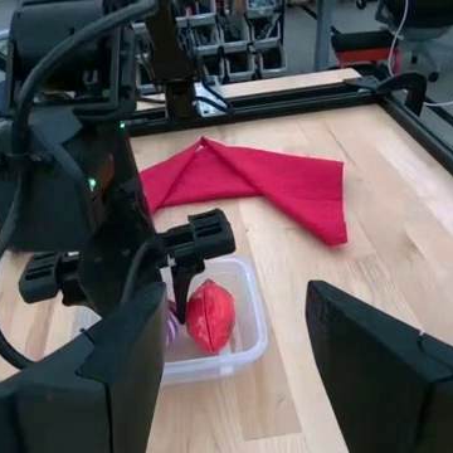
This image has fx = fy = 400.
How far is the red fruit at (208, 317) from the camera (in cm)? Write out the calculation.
True size: about 5.5 cm
Opposite edges: (190, 336), (231, 295)
Size in the image = sqrt((231 - 190)^2 + (336 - 295)^2) = 58 px
Distance from the camera = focal length * true size / size in the image = 400 * 5.5 / 58 = 37.9 cm
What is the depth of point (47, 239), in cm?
23.1
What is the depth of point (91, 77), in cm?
25.4
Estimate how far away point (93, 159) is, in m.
0.243
